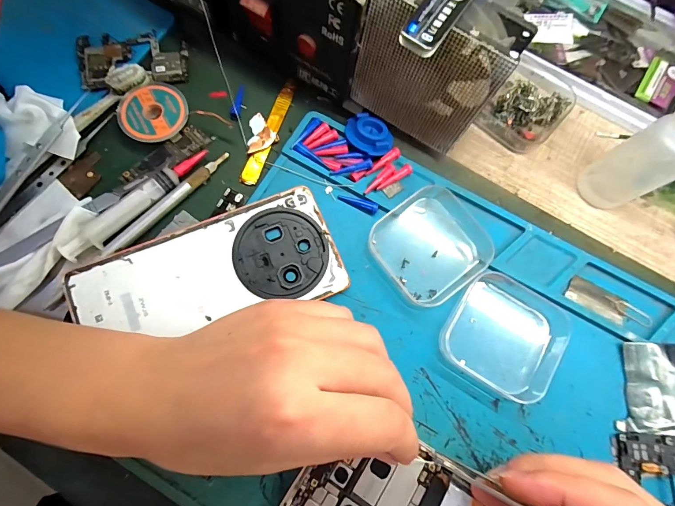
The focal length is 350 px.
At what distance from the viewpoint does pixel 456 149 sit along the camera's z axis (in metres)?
0.26

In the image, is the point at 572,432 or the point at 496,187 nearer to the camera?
the point at 572,432

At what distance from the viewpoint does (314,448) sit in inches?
4.98

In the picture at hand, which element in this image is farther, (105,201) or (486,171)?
(486,171)

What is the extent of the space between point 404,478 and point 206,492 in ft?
0.35

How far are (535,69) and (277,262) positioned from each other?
0.24 meters

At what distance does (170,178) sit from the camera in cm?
22.0

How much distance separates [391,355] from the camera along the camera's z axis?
214 millimetres

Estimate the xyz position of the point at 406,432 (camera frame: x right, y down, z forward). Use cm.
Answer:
(2.8, 7.3, 14.2)

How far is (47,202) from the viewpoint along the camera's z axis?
213mm

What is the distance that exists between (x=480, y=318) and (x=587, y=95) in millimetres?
192

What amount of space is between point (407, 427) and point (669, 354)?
191mm

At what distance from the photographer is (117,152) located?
22.8 centimetres

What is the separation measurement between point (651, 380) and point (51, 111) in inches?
16.19

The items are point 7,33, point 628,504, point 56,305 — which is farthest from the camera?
point 7,33

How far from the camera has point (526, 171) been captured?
0.26m

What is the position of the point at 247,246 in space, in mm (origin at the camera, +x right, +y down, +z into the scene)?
(-58, -4, 219)

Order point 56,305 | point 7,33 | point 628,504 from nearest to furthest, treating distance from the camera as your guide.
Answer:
point 628,504 → point 56,305 → point 7,33

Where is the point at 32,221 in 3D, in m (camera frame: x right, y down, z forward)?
(-0.195, -0.020, 0.211)

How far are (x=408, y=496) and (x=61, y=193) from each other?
0.902 feet

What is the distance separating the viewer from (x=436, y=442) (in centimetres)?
20.3

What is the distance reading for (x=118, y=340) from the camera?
0.17m
